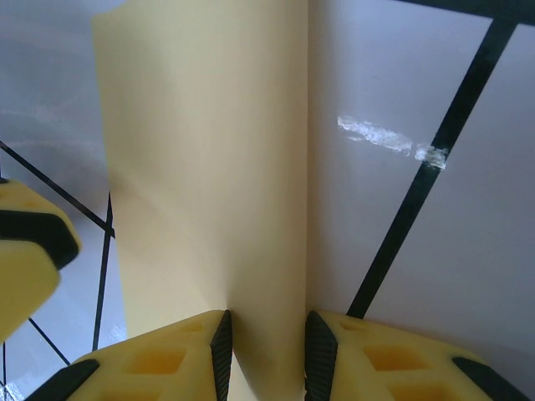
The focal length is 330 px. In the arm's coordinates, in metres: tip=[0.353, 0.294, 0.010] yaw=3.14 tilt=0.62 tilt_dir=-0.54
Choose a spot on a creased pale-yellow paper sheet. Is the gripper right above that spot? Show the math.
Creased pale-yellow paper sheet: pixel (203, 77)
Spot straight below the gripper: (274, 325)
Error right in the image: about -0.021 m
Error up in the image: about 0.069 m
Image right, in the arm's axes = (cos(yaw), sin(yaw)) = (cos(3.14), sin(3.14)) = (-1.000, 0.002)
Image up, in the arm's axes = (-sin(yaw), cos(yaw)) = (-0.002, -1.000)
Move = error right * image right + error up * image up = -0.021 * (-1.000, 0.002) + 0.069 * (-0.002, -1.000) = (0.021, -0.069) m
New position = tip + move = (0.353, 0.294) + (0.021, -0.069) = (0.374, 0.225) m
Length of the move = sqrt(0.021^2 + (-0.069)^2) = 0.072 m
Lined up (within 0.02 m)? 0.072 >= 0.02, so no
